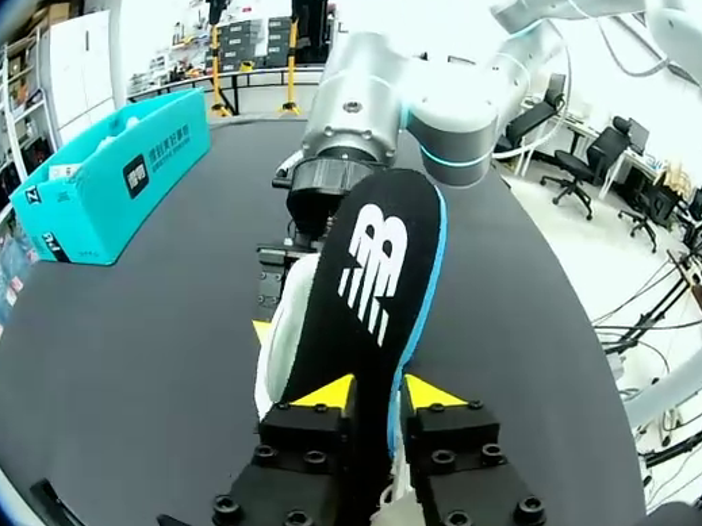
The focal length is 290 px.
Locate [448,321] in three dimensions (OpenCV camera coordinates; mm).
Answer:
(105, 64, 294)

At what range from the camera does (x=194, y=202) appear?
16.96 inches

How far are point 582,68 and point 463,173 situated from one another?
3.70m

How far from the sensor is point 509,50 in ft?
1.03

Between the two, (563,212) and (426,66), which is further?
(563,212)

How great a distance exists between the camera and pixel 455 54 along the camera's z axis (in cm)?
215.5

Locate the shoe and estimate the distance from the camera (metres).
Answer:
(272, 349), 0.175 metres

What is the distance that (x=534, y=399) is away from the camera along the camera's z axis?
0.22 m

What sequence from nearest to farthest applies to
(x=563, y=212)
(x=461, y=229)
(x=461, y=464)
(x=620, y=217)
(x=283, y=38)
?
(x=461, y=464), (x=461, y=229), (x=283, y=38), (x=563, y=212), (x=620, y=217)

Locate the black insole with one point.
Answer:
[376, 276]

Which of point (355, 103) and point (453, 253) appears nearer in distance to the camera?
point (355, 103)

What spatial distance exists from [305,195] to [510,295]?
0.28 metres

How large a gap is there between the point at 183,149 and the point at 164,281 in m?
0.32

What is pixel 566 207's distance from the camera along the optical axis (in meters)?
2.16

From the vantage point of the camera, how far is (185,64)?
209.2cm

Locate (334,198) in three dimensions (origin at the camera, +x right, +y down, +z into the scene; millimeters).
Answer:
(-11, -41, 178)

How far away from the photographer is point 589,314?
1.28m

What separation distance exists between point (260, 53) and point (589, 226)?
11.420 ft

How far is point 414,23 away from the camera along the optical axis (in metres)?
1.99
